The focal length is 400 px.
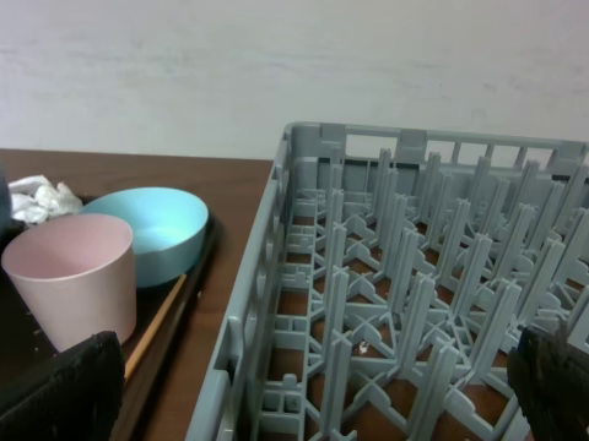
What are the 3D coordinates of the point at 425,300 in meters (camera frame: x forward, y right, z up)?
(0.240, 0.080, -0.049)

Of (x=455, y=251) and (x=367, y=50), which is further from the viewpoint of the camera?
(x=367, y=50)

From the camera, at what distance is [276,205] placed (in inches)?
12.36

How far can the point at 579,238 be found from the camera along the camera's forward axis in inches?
12.99

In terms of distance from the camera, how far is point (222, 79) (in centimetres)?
55.6

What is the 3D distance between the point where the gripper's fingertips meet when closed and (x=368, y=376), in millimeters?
196

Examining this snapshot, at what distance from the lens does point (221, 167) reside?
58.6 cm

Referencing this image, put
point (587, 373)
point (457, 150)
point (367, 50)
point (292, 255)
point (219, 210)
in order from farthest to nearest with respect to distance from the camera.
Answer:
point (367, 50), point (219, 210), point (457, 150), point (292, 255), point (587, 373)

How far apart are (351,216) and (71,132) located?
1.471 ft

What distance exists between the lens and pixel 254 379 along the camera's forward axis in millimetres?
223

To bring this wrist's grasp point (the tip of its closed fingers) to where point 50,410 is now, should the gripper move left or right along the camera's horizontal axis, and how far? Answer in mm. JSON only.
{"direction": "left", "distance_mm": 47}

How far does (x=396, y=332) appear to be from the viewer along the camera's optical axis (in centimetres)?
30.5

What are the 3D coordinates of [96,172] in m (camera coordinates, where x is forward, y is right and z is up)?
(0.561, -0.274, 0.067)

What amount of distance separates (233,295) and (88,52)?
0.496m

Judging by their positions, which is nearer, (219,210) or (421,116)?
(219,210)

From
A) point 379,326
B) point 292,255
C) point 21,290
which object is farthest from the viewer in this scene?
point 292,255

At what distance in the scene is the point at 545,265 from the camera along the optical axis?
0.934 ft

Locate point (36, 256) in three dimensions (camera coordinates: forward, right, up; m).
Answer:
(0.277, -0.176, -0.025)

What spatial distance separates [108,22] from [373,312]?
497 mm

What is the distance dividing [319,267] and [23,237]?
233mm

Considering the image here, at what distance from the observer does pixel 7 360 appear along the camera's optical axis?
286mm

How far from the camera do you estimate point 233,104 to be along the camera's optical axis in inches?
22.61

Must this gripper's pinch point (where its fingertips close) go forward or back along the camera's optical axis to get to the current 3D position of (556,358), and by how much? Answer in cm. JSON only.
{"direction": "back", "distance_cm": 1.9}

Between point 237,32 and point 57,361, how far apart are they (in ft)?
1.724

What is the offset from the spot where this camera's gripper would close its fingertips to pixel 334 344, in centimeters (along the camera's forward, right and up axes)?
(11.2, 1.7, -3.0)

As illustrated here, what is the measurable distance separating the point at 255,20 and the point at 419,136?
263mm

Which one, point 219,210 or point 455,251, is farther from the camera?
point 219,210
